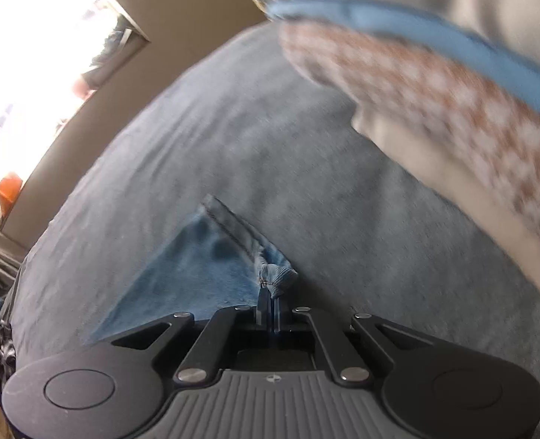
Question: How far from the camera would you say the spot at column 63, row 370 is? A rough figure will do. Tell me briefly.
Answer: Depth: 46 millimeters.

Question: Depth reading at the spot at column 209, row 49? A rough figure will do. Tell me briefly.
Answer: About 1100 millimeters.

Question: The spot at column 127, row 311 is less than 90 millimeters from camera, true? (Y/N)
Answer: N

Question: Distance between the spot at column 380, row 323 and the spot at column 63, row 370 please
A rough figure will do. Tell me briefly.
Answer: I get 94 millimeters.

